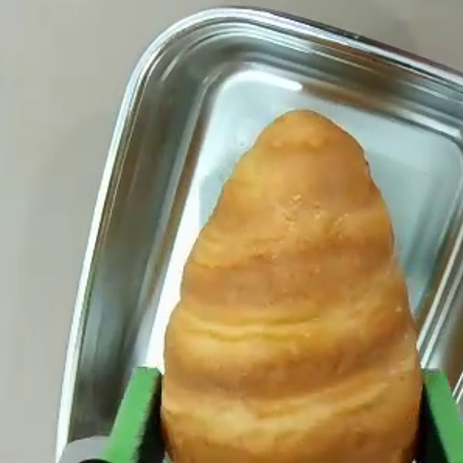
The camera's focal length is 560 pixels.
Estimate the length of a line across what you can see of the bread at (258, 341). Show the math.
Physical size ≈ 5.5 cm
Edge pixels: (167, 341), (414, 341)
Size in pixels = 414 − 167 = 247 px
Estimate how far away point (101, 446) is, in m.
0.105
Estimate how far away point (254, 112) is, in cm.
19.1
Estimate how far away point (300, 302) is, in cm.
11.1
